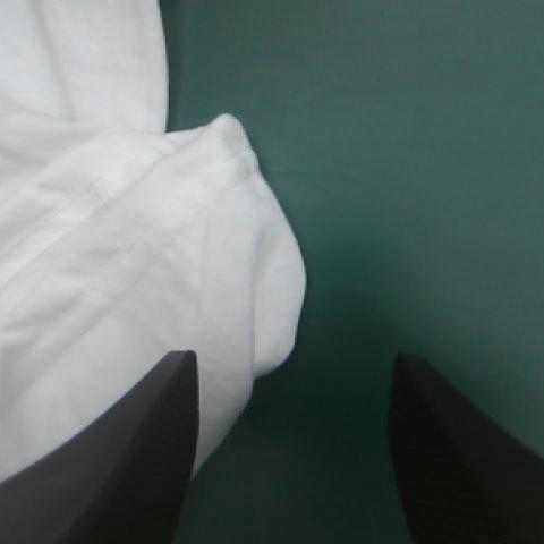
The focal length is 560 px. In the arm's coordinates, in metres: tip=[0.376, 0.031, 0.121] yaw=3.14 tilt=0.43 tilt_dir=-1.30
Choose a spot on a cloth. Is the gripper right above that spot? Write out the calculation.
Cloth: pixel (101, 243)
Going straight down, the gripper lands at: (308, 365)
Offset right in the picture ≈ -0.054 m
Offset up in the picture ≈ 0.033 m
Picture right, in the arm's axes = (cos(yaw), sin(yaw)) = (cos(3.14), sin(3.14)) = (-1.000, 0.002)
Picture up, in the arm's axes = (-sin(yaw), cos(yaw)) = (-0.002, -1.000)
Move = offset right × picture right + offset up × picture up = -0.054 × (-1.000, 0.002) + 0.033 × (-0.002, -1.000) = (0.054, -0.033) m
Goal = tip + move = (0.376, 0.031) + (0.054, -0.033) = (0.430, -0.002) m
Distance to move = √(0.054² + (-0.033)²) = 0.063 m
Lined up (within 0.02 m)? 0.063 ≥ 0.02, so no
